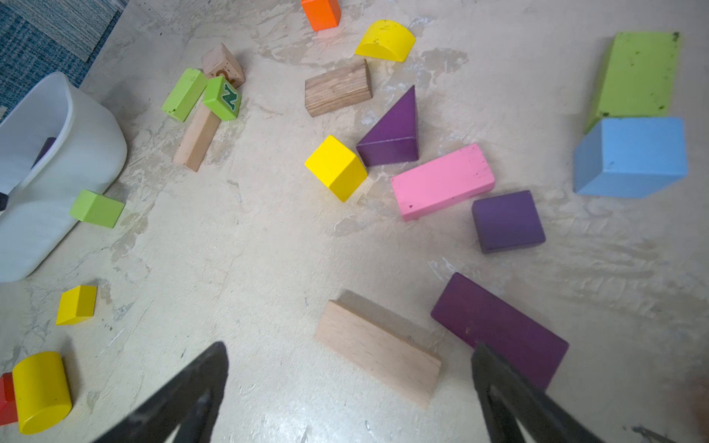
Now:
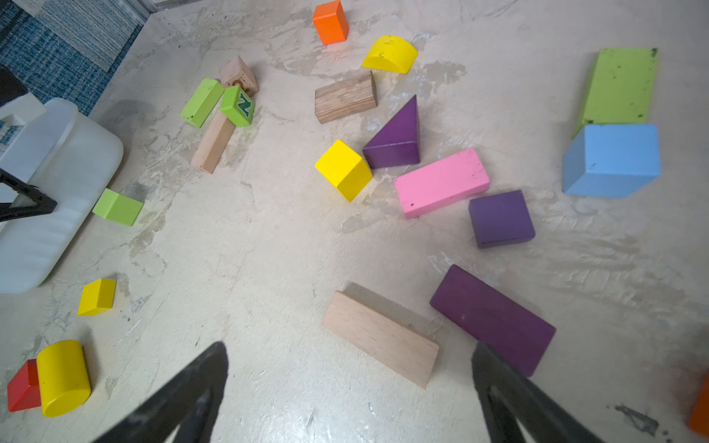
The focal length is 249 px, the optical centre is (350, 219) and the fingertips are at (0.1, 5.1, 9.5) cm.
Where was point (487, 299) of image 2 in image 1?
[493, 310]
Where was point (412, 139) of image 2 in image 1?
[410, 134]
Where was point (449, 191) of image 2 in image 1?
[451, 192]
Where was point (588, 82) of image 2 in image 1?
[603, 70]
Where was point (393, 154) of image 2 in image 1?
[390, 150]
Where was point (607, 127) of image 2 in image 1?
[625, 121]
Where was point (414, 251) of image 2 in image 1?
[413, 257]
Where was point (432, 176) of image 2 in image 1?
[433, 174]
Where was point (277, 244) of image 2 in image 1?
[266, 248]
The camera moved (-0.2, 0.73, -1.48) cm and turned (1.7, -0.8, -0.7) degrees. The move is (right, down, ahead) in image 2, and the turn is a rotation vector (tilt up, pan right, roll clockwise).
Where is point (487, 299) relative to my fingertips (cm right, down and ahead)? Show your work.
Match in image 1: (493, 310)
Lens distortion: small
Corrected for the turn = (493, 310) rotated by (-1.7, 0.8, 0.7) degrees = (498, 321)
Shift in y = 321 - 299 = 22 px
Pixels from centre = 321 - 219 = 102 px
Depth = (focal length × move down - pixels from centre × move ahead) / shift = (249 × 0.73 - 102 × (-1.48)) / 22 = (181.77 - (-150.96)) / 22 = 332.73 / 22 = 15.1 cm
Right of the camera ≈ 8.3 cm
Down from the camera ≈ 4.5 cm
Offset = (right, down, depth) - fingertips = (8.3, 4.5, 15.1) - (0.1, 5.1, 9.5) = (8.2, -0.6, 5.6) cm
Between the fingers? no
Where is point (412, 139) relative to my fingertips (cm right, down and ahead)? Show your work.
Match in image 1: (410, 134)
Lens distortion: small
Corrected for the turn = (410, 134) rotated by (-1.7, 0.8, 0.7) degrees = (414, 143)
Shift in y = 143 - 139 = 4 px, too small to triangulate
Estimated depth ≈ 18.4 cm
Right of the camera ≈ 4.6 cm
Down from the camera ≈ -5.6 cm
Offset = (right, down, depth) - fingertips = (4.6, -5.6, 18.4) - (0.1, 5.1, 9.5) = (4.5, -10.7, 8.9) cm
Between the fingers? no
